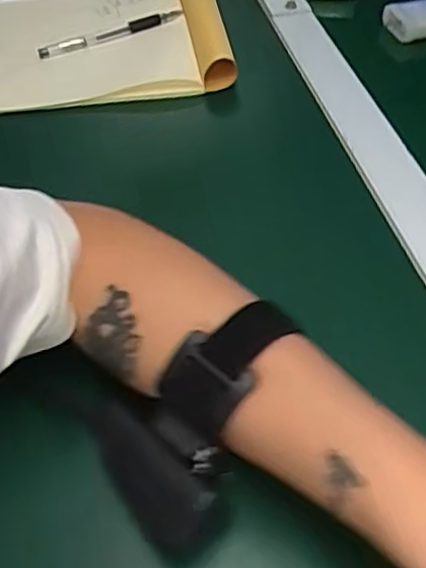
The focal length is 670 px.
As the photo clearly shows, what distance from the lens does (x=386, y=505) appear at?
0.801 feet

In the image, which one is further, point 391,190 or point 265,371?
point 391,190

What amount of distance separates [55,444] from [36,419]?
0.02m

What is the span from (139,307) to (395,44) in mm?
416

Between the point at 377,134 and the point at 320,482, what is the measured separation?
53.5 cm

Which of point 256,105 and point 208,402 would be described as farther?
point 256,105

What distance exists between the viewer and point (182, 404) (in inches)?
11.47

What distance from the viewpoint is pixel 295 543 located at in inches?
11.82

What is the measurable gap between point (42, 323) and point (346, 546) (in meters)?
0.16

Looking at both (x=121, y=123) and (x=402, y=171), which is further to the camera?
(x=402, y=171)

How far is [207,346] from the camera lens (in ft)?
0.92

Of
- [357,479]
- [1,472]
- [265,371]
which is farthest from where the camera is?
[1,472]

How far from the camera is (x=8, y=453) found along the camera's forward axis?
346 millimetres

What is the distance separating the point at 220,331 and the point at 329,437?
0.197ft

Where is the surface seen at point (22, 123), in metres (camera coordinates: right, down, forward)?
(-0.154, -0.129, 0.530)

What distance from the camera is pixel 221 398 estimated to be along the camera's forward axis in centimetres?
27.7

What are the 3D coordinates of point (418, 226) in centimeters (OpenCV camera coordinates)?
(24.3, -6.9, 80.6)

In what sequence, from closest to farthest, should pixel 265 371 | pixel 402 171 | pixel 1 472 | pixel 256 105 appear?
1. pixel 265 371
2. pixel 1 472
3. pixel 256 105
4. pixel 402 171

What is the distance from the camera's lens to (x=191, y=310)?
0.29 m

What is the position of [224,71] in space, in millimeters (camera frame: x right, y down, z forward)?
(9, -167, 517)

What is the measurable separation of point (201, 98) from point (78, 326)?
277 mm

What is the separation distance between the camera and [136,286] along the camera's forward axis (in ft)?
0.99

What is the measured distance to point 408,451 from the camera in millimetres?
252
